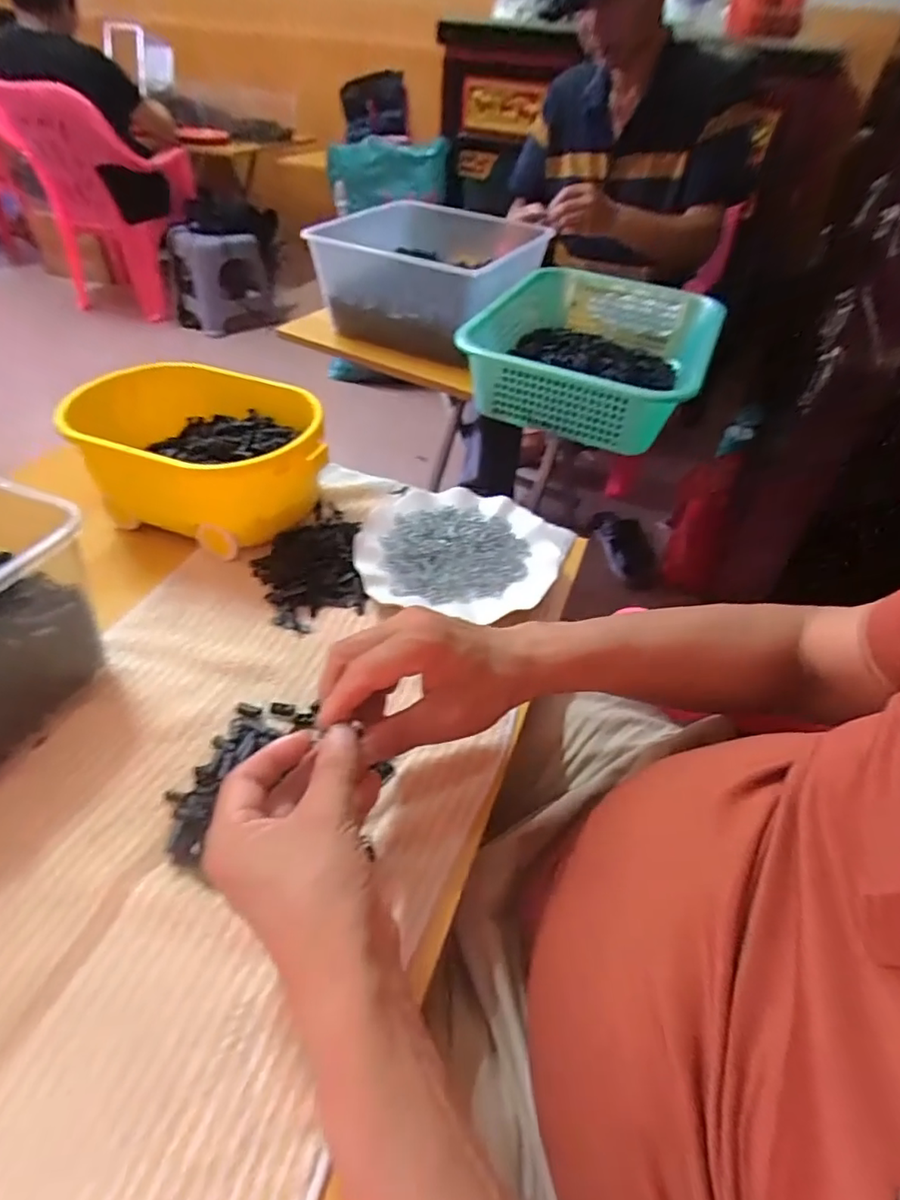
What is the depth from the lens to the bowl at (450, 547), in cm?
56.3
